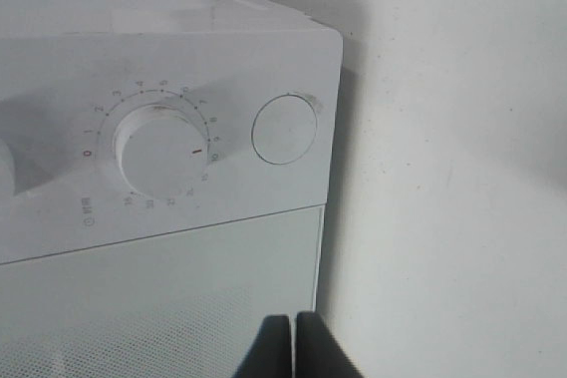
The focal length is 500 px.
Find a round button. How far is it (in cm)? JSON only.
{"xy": [285, 130], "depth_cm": 24.4}
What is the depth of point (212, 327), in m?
0.288
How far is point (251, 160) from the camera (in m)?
0.244
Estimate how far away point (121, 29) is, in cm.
19.7
